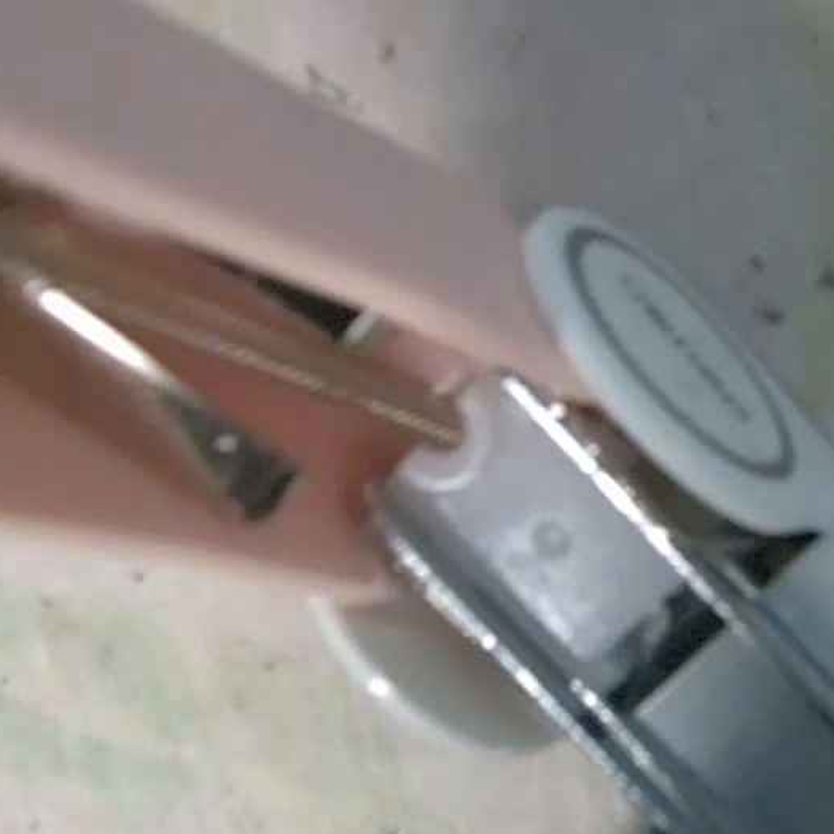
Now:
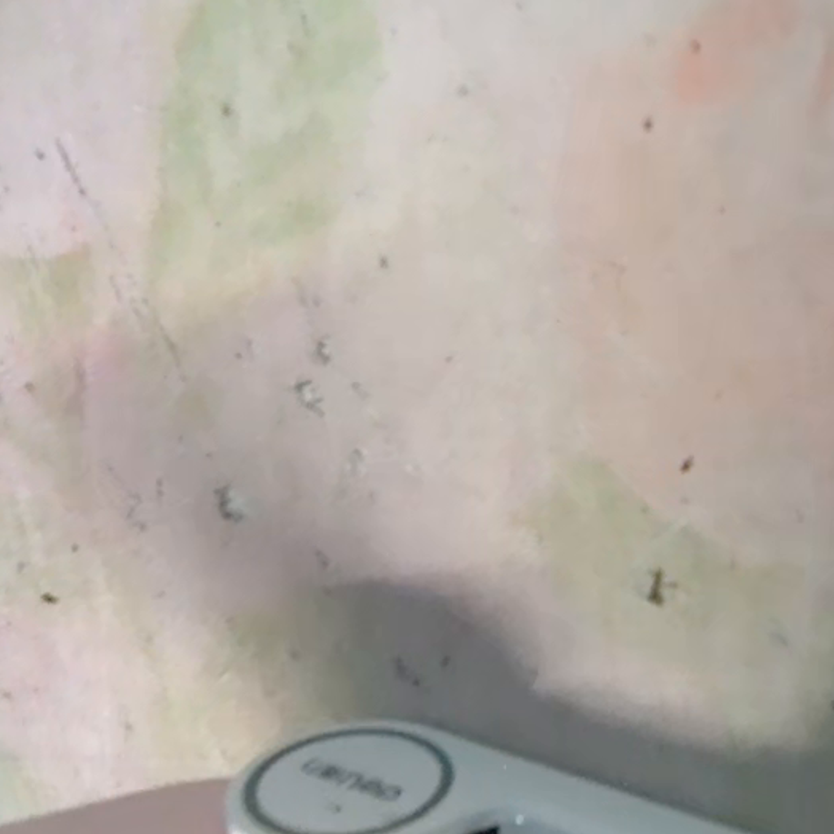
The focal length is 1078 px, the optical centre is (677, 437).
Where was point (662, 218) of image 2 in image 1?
out of view
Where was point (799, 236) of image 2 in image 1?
out of view
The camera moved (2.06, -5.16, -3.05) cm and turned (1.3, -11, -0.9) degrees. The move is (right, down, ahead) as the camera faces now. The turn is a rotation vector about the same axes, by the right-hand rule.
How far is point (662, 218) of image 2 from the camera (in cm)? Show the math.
Match in image 1: out of view, so can't triangulate
Estimated depth ≈ 10.2 cm
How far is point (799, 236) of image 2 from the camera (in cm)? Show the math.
Match in image 1: out of view, so can't triangulate
Estimated depth ≈ 9.6 cm
